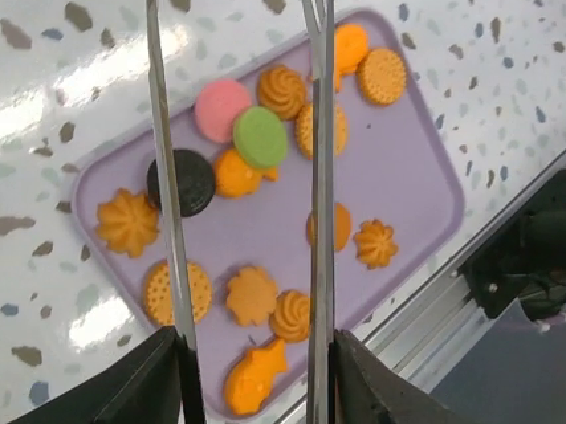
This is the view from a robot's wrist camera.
I'm curious how wide the orange flower cookie at column 126, row 228 is. (Unit: cm)
3.7 centimetres.
In this picture, how far from the camera is the tray at column 395, row 178 (cm)?
45.8 centimetres.
From where this photo was taken, how far away is the orange flower cookie at column 126, row 228 (cm)?
33.4 centimetres.
